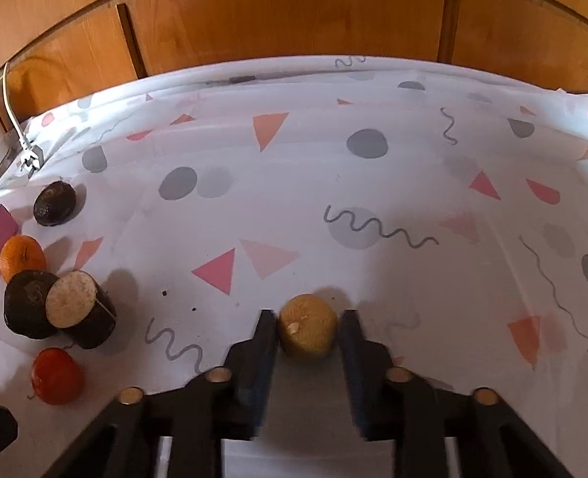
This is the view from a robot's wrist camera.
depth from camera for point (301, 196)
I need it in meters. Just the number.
0.185

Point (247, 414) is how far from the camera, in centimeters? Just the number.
6.7

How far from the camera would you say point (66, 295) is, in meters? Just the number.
0.119

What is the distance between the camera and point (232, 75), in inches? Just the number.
11.9

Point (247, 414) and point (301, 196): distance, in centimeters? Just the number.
13.9

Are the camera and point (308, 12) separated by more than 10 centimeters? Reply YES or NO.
YES

